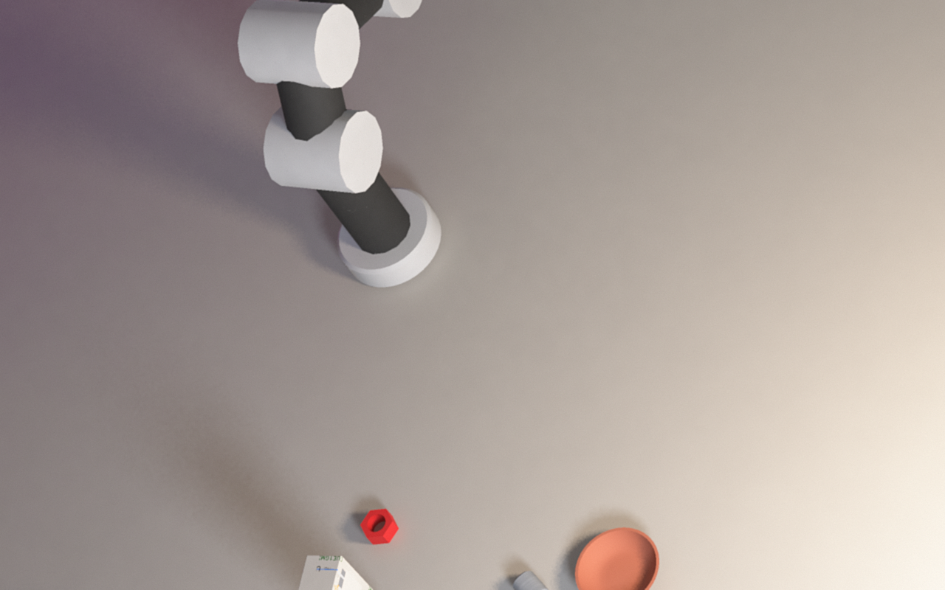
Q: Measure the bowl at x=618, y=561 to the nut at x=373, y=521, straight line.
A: 1 foot
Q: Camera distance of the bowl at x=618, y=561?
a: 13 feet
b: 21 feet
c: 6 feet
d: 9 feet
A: d
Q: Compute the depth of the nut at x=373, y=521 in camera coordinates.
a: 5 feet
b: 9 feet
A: b
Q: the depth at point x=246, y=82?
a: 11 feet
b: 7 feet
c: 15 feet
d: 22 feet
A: a
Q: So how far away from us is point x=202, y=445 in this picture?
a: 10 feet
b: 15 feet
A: a
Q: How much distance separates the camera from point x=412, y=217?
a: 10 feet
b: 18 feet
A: a
